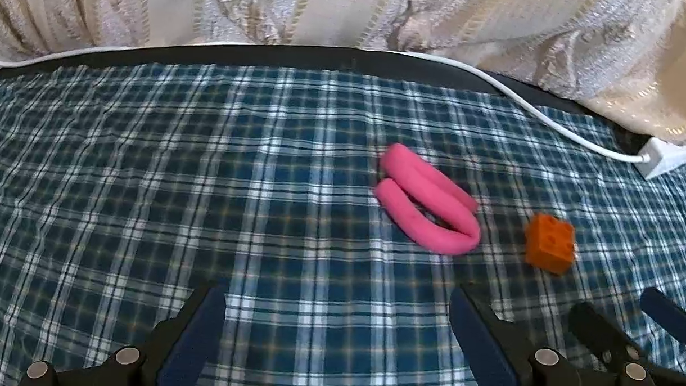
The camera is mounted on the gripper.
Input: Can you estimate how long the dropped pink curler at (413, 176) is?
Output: Approximately 7.0 cm.
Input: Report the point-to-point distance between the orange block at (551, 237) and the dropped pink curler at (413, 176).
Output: About 10.2 cm, straight-line.
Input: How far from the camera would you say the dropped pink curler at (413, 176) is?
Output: Somewhere near 20.8 cm.
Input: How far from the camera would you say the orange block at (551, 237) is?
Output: I'd say 19.4 cm.
